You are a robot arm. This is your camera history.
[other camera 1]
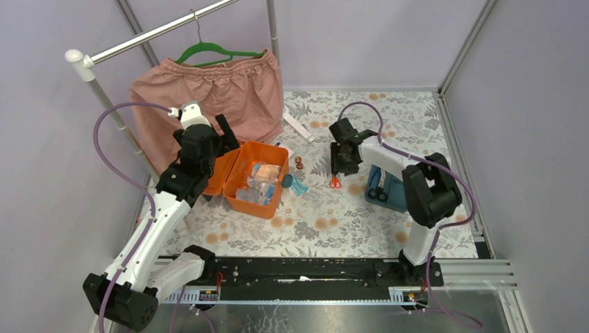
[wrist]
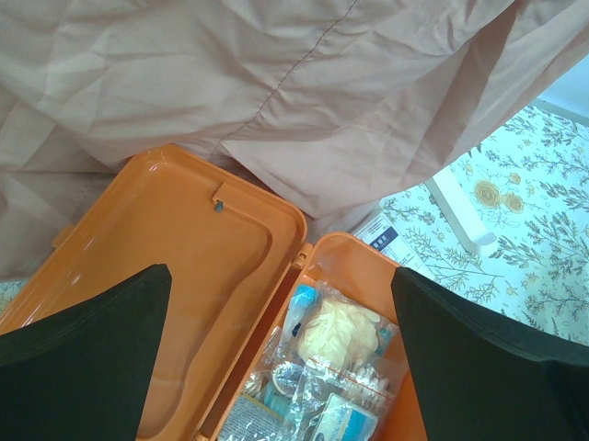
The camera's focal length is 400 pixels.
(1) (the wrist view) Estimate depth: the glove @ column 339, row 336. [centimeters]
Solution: 38.4
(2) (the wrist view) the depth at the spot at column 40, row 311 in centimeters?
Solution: 27.5
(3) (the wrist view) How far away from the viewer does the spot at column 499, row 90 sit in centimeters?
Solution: 27.2
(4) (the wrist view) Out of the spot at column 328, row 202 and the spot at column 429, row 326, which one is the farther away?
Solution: spot at column 328, row 202
